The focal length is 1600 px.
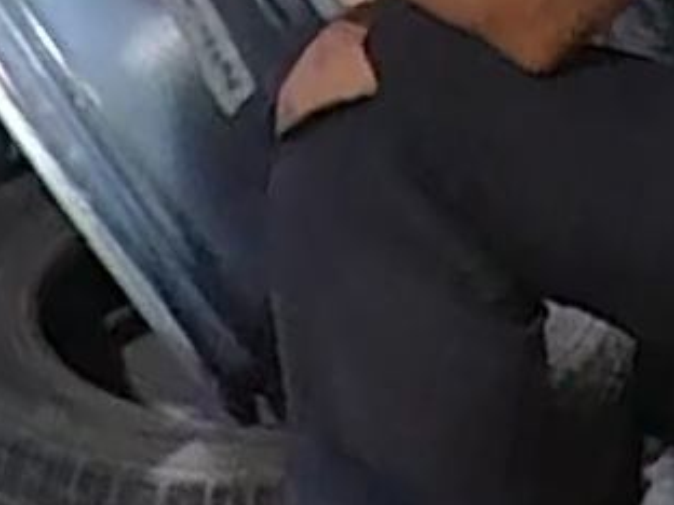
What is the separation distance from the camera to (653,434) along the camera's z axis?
44.44 inches

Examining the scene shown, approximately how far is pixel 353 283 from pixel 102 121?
22.5 centimetres

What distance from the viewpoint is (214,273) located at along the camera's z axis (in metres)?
0.93

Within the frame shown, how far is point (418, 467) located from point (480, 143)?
18.1 cm

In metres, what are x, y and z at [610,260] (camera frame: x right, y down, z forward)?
(0.128, 0.003, 0.758)

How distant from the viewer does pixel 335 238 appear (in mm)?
742

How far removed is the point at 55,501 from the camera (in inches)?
38.19

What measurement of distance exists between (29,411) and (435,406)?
301 mm

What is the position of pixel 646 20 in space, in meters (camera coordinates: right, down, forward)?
(0.153, -0.115, 0.796)

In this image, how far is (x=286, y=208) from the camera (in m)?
0.74

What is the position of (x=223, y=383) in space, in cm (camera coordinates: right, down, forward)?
(-6.9, 7.9, 97.3)

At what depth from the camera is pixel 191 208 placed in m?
0.92

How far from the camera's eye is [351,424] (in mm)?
787

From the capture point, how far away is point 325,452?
791 millimetres

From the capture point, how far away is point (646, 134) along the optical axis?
2.397ft

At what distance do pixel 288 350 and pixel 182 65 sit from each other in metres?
0.21

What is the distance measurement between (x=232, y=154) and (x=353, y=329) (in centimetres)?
19.7

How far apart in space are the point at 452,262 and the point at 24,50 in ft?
0.98
